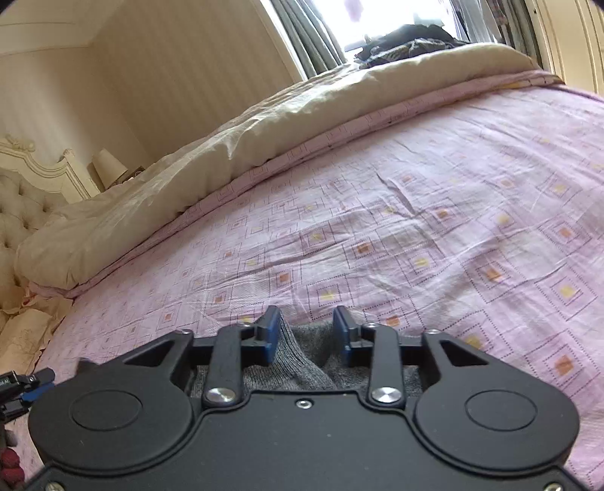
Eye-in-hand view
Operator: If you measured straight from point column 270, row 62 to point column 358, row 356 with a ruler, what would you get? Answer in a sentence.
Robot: The vector from point column 270, row 62 to point column 358, row 356 has a length of 2.004 m.
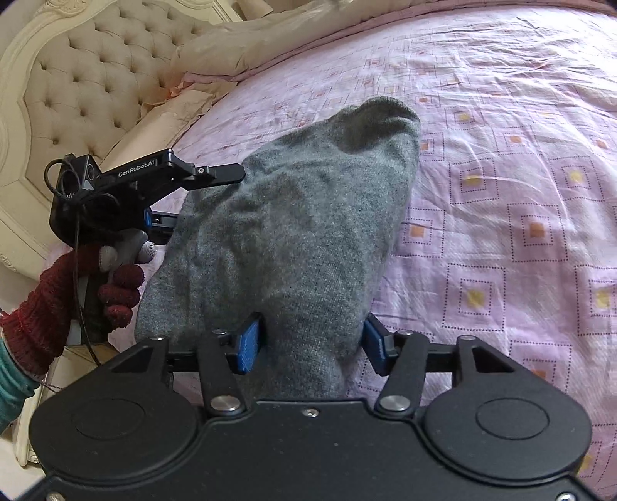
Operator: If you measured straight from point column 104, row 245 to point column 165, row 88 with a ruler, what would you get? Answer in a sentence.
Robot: The vector from point column 104, row 245 to point column 165, row 88 has a length of 1.258 m.
